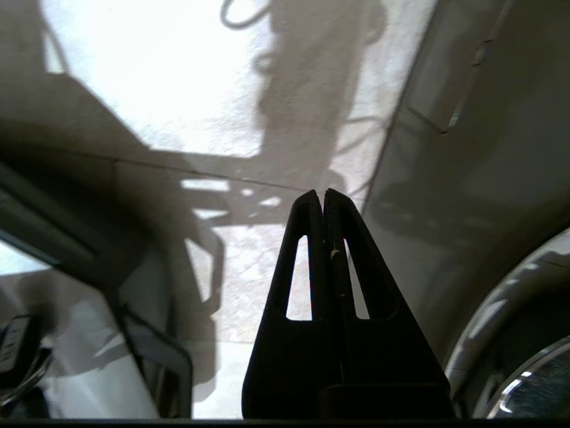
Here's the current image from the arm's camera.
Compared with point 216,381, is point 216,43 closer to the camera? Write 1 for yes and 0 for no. 1
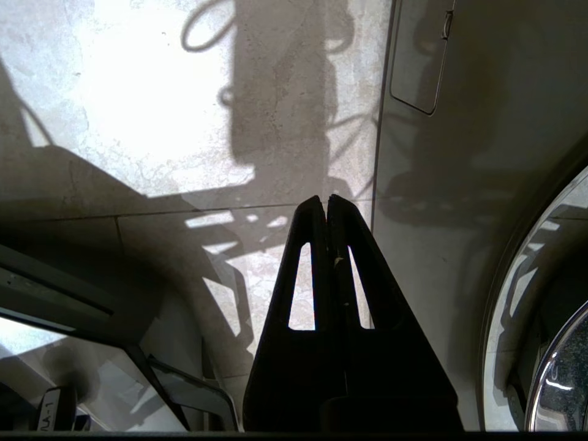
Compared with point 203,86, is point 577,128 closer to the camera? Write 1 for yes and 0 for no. 1
